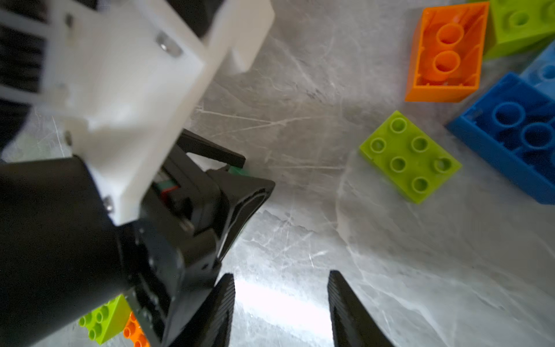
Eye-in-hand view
**Question:** Which way should the upturned orange brick at x=446, y=55 be pushed to move it toward the middle of the photo, left or right? Return JSON.
**Answer:** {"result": "left"}

**Question:** Going from the bottom of the image toward the top, which do you get to later: the loose lime brick at x=410, y=156 or the upturned orange brick at x=446, y=55? Return JSON.
**Answer:** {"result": "the upturned orange brick"}

